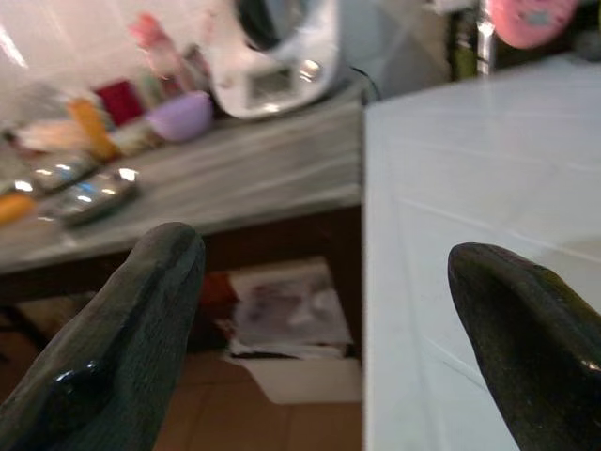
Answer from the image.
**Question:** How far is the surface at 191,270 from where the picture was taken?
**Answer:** 89 millimetres

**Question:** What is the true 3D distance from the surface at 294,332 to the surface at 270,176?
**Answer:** 486 millimetres

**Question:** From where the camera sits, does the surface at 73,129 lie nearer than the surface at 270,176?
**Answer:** No

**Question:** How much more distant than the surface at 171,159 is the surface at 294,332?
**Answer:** 117 millimetres

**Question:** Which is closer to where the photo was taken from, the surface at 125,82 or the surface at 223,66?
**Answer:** The surface at 223,66

